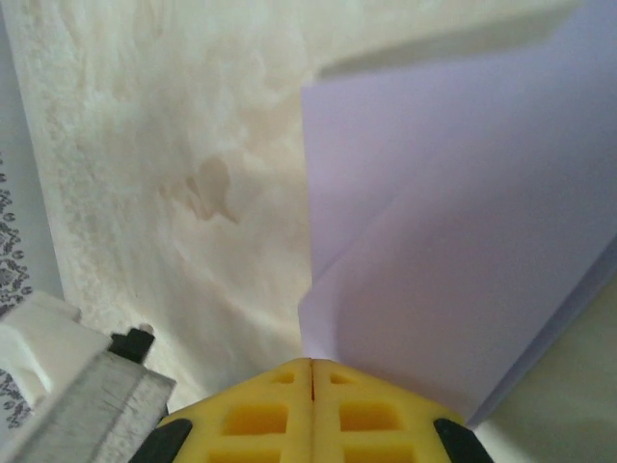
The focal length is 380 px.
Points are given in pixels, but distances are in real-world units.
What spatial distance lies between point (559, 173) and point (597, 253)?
0.048ft

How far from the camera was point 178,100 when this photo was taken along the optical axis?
16.8cm

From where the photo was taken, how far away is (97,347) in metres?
0.101

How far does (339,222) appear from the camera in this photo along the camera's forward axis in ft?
0.354

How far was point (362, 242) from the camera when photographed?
0.336ft

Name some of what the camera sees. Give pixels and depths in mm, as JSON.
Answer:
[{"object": "sheet", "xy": [453, 241], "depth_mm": 82}]

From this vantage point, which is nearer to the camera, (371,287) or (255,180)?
(371,287)

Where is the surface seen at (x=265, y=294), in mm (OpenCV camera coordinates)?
(-17, 23, 145)

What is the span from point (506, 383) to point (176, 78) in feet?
0.544

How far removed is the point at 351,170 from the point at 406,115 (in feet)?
0.070

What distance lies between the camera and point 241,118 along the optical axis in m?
0.135

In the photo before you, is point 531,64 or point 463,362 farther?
point 463,362

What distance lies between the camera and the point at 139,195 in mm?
231

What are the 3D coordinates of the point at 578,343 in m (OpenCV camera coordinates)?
(0.050, 0.020, 0.069)

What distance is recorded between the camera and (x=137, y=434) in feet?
0.289

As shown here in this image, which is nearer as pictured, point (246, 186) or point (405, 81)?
point (405, 81)

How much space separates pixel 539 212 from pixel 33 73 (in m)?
0.527

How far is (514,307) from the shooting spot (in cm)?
7.5
